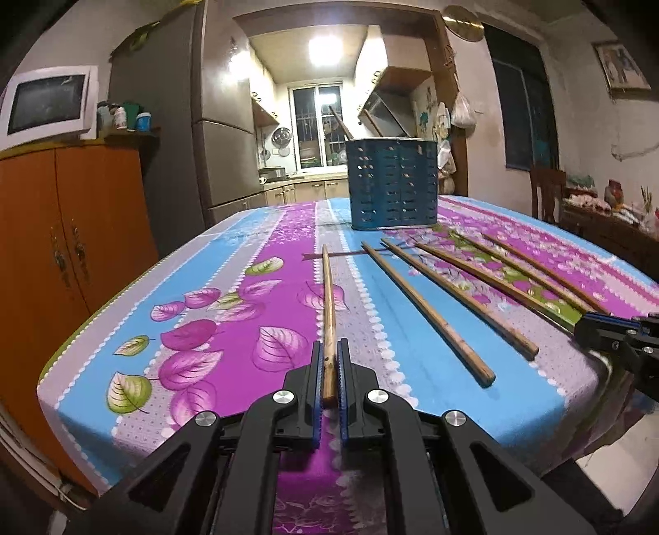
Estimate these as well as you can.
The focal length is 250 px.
**Question:** Where in the image can you see a grey fridge? Not visible? Then just say "N/A".
**Answer:** (181, 136)

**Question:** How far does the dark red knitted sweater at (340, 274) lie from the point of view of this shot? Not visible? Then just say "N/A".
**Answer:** N/A

**Question:** Which of the point at (176, 90) and the blue holder is at the greater distance from the camera? Not visible? Then just say "N/A".
**Answer:** The point at (176, 90).

**Question:** I need to know which of the point at (309, 273) and the point at (407, 367) is farther from the camera.
**Answer:** The point at (309, 273).

**Question:** Give the depth of the point at (431, 277) relative to the camera.
**Answer:** 8.4 inches.

**Question:** distance from camera to the tablecloth at (205, 329)? Not visible? Then just say "N/A".
**Answer:** 6.7 inches.

